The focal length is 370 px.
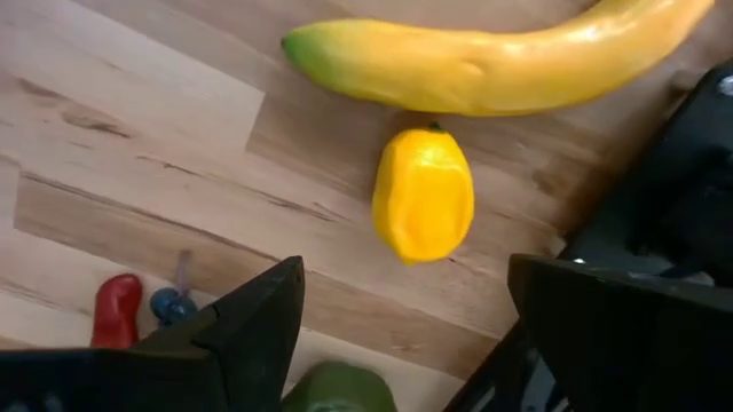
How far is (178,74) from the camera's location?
0.586 feet

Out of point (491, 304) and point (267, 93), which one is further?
point (491, 304)

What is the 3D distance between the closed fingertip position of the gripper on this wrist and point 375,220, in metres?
0.076

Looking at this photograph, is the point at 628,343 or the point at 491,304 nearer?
the point at 628,343

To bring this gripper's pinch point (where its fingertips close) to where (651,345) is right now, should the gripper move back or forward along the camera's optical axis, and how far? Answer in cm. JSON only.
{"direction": "back", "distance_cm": 5.0}

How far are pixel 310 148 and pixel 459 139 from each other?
0.258 ft

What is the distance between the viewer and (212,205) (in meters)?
0.206

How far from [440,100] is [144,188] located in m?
0.163

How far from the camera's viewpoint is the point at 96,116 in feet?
0.610

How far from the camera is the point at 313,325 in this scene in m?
0.245

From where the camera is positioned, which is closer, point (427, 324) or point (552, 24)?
point (552, 24)

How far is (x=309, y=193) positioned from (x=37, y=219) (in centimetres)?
15.5

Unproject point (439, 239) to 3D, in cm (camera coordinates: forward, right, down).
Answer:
(17.4, 3.1, 1.5)

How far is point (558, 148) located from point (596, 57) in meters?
0.060

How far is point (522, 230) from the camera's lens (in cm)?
22.2

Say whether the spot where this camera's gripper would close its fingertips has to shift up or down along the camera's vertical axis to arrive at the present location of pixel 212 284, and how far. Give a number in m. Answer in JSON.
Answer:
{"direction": "down", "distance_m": 0.029}

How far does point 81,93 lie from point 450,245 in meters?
0.196

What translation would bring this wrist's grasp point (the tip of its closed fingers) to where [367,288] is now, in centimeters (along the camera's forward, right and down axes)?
(12.6, -1.5, 3.3)

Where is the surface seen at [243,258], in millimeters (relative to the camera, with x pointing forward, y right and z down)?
(221, -78, 30)

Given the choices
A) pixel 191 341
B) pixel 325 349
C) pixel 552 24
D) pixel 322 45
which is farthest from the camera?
pixel 325 349

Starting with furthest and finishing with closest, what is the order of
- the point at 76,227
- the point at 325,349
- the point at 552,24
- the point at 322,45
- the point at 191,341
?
the point at 325,349 > the point at 76,227 > the point at 552,24 > the point at 322,45 > the point at 191,341

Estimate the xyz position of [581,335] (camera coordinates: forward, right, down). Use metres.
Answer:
(0.075, 0.042, 0.026)

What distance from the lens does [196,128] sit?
0.619 ft

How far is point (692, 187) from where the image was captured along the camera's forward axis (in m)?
0.177

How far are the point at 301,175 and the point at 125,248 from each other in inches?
4.54

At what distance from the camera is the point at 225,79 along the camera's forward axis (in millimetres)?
180

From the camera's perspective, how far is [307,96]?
0.605ft
